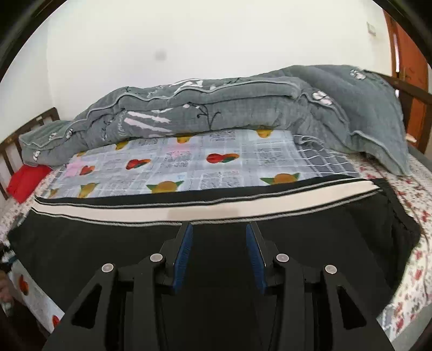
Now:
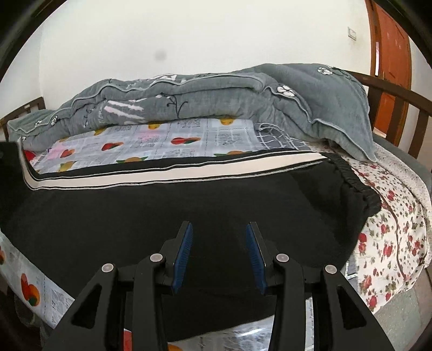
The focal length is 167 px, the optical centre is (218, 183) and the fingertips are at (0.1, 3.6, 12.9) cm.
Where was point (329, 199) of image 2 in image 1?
[383, 239]
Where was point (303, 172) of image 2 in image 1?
[357, 205]
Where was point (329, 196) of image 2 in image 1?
[383, 235]
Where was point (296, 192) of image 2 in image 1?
[353, 230]
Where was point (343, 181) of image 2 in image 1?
[394, 217]
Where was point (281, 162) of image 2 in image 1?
[336, 193]
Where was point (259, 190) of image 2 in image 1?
[314, 228]
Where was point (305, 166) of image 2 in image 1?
[360, 198]
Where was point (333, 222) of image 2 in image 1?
[385, 265]
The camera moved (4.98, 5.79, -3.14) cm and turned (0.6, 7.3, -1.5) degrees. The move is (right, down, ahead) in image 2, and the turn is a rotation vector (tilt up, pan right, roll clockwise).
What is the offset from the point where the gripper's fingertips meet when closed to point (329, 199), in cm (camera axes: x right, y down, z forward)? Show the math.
In image 1: (383, 239)
Lens distortion: too large to triangulate
Depth ≈ 18.5 cm
Right of the camera ≈ 14.6 cm
Down from the camera ≈ 2.1 cm
From the fingertips = (right, down, depth) − fingertips = (14.6, 2.1, 18.5) − (0.1, 3.6, 12.9) = (14.5, -1.5, 5.6) cm
If I closed now, would that point be between the fingertips? no
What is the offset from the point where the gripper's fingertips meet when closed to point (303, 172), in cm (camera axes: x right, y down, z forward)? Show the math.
In image 1: (357, 205)
Lens distortion: too large to triangulate
Depth ≈ 23.7 cm
Right of the camera ≈ 13.2 cm
Down from the camera ≈ -1.7 cm
From the fingertips = (right, down, depth) − fingertips = (13.2, -1.7, 23.7) − (0.1, 3.6, 12.9) = (13.1, -5.3, 10.8) cm
If I closed now, would that point be between the fingertips? no
